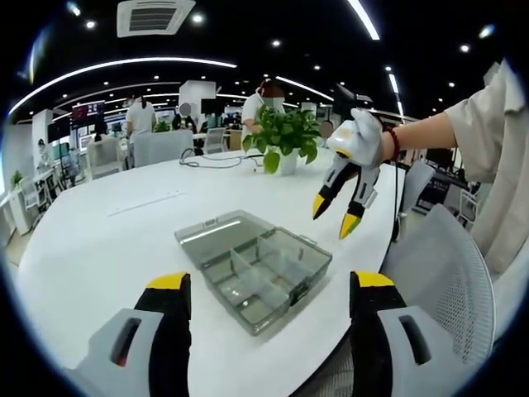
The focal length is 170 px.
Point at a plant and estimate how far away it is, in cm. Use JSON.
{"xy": [289, 131], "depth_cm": 65.5}
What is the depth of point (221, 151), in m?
3.073
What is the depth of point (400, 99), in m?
3.889
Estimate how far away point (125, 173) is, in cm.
74.7
